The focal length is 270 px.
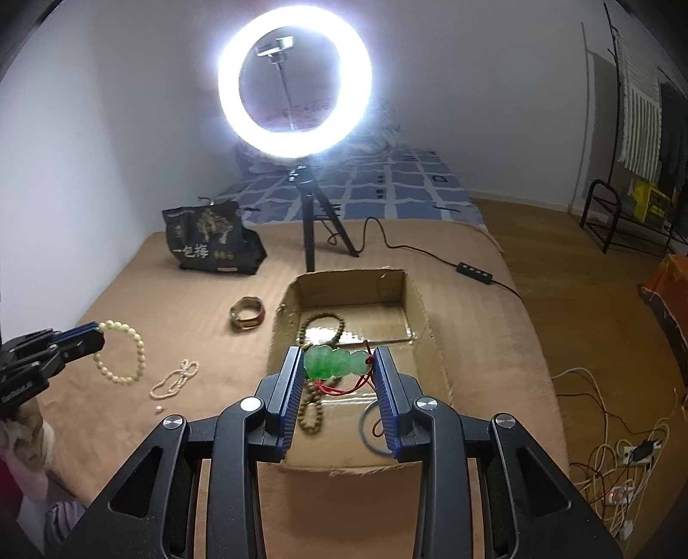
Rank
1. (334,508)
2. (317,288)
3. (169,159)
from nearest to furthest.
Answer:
(334,508) < (317,288) < (169,159)

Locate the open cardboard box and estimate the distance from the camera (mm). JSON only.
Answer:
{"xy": [286, 302], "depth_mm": 345}

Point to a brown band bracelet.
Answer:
[247, 312]

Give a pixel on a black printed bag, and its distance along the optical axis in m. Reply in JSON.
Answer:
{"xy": [211, 240], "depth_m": 0.483}

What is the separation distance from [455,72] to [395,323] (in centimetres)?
154.8

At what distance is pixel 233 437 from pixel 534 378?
0.363 meters

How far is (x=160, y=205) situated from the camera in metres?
0.718

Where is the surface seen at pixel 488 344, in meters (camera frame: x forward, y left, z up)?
(0.320, -0.207, -0.081)

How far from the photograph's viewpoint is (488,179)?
141.1 cm

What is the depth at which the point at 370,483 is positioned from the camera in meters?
0.206

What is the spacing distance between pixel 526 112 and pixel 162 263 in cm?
195.3

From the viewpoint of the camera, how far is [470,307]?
1.234ft

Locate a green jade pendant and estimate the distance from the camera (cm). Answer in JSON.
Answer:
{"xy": [336, 363], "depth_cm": 11.6}

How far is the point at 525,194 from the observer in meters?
1.392

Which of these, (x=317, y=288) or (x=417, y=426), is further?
(x=317, y=288)

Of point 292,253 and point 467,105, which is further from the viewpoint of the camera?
point 467,105

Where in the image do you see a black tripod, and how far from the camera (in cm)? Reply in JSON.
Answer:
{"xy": [310, 232], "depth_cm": 44.2}

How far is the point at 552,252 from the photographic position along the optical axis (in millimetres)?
1014

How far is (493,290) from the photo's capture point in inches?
15.78

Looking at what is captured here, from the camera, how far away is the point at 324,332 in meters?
0.359

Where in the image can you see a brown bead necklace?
[323, 320]

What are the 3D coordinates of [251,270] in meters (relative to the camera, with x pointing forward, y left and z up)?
(0.494, 0.169, 0.030)

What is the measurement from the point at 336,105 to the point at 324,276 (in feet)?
0.802
